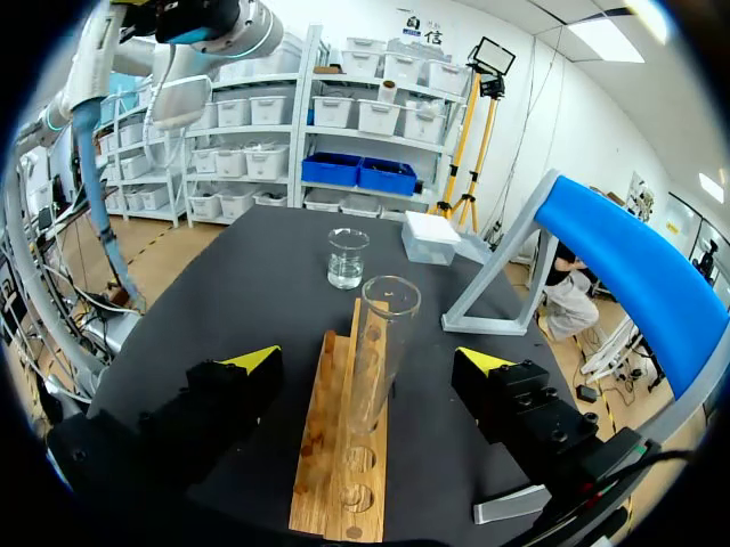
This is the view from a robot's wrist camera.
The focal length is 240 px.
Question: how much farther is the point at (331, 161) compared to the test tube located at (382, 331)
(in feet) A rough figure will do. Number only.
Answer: 6

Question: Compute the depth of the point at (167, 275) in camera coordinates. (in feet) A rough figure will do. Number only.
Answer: 4

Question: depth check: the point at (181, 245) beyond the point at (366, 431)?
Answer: Yes.

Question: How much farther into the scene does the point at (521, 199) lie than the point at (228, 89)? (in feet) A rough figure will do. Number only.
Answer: 2

